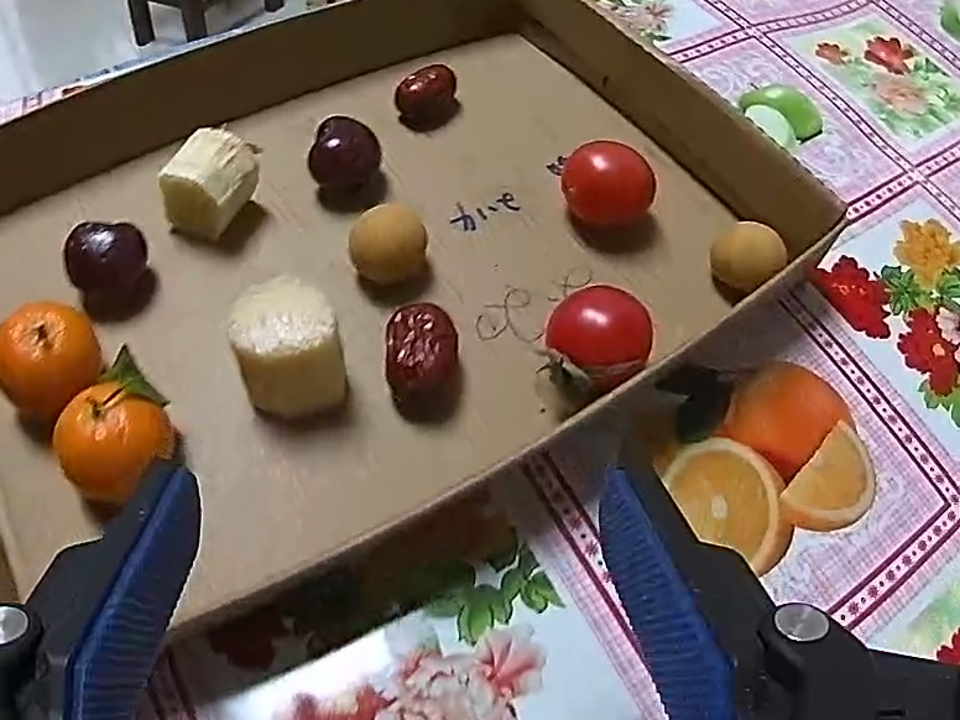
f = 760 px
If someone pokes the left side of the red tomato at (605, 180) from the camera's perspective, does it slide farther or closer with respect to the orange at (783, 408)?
closer
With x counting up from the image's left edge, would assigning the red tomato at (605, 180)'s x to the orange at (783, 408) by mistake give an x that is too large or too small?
too small
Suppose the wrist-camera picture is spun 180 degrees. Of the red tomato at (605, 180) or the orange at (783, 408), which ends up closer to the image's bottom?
the red tomato
